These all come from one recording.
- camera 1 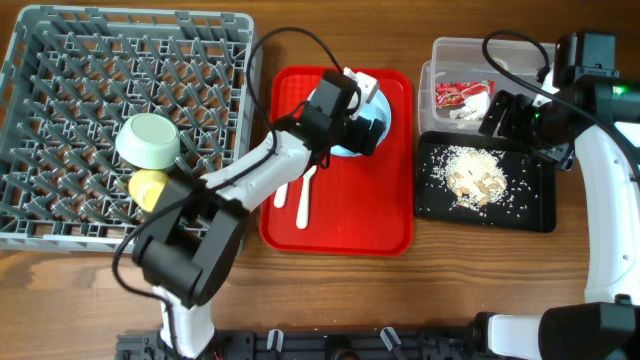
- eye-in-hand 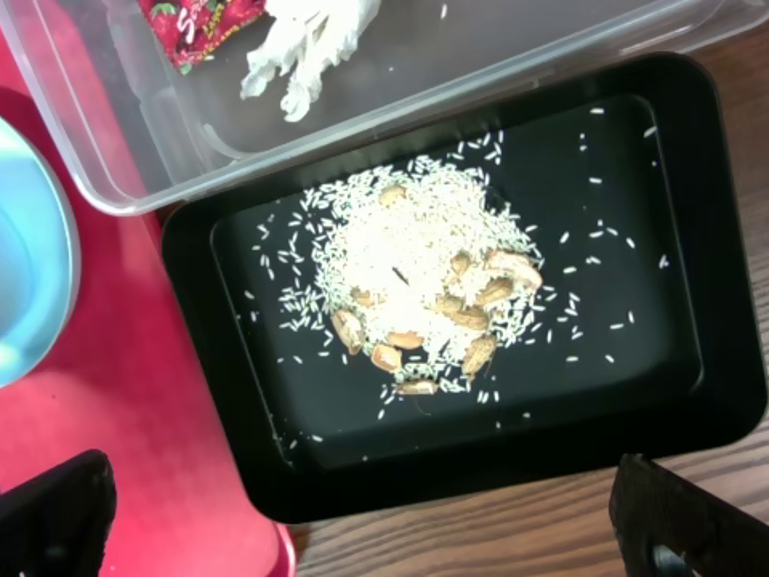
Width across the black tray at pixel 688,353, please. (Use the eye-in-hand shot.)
271mm.
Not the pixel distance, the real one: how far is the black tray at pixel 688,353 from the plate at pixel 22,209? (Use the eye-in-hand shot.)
383mm.
